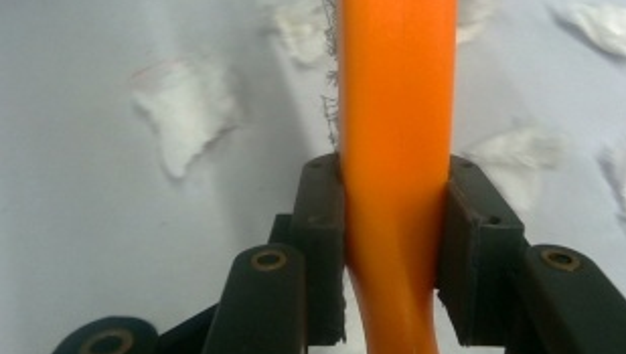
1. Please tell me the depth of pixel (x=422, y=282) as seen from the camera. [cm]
About 9.3 cm from the camera.
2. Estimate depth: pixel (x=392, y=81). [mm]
Around 82 mm.
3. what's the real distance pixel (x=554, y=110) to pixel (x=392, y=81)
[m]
It's about 0.182 m.
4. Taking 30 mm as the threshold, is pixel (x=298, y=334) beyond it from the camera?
yep
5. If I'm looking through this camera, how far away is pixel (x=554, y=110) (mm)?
Maybe 223 mm.
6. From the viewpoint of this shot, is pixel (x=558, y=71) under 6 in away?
nope
